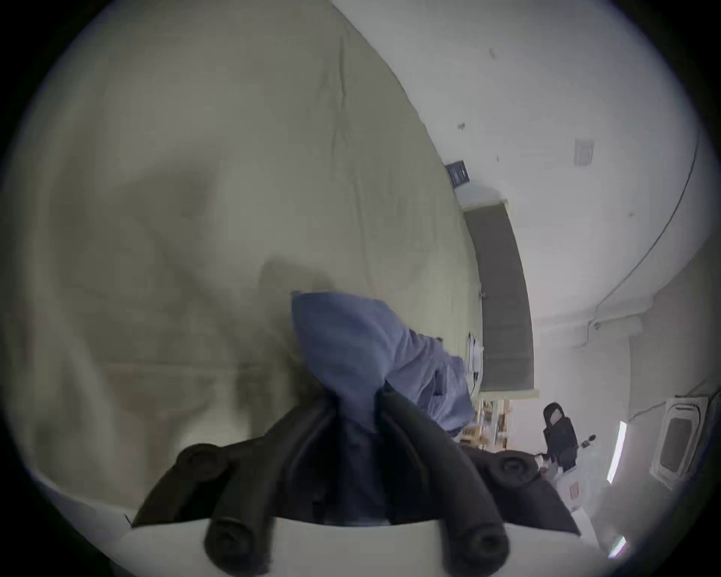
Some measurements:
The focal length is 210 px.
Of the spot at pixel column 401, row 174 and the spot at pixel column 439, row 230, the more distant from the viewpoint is the spot at pixel column 439, row 230.
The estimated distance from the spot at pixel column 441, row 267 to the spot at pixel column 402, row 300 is 25 cm.
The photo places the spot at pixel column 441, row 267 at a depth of 47 cm.
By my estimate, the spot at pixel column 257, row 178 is 11 cm from the camera.
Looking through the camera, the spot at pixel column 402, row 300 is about 27 cm away.
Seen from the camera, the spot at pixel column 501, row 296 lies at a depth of 97 cm.
